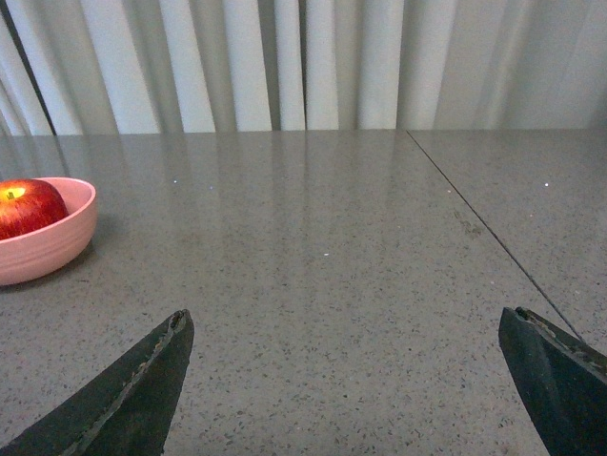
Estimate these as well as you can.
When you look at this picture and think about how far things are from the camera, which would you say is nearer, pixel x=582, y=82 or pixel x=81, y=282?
pixel x=81, y=282
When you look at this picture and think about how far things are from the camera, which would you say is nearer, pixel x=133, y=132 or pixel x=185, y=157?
pixel x=185, y=157
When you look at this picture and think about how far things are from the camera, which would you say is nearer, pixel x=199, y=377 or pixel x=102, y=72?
pixel x=199, y=377
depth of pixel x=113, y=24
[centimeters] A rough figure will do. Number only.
64
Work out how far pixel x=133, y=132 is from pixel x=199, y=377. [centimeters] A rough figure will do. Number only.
63
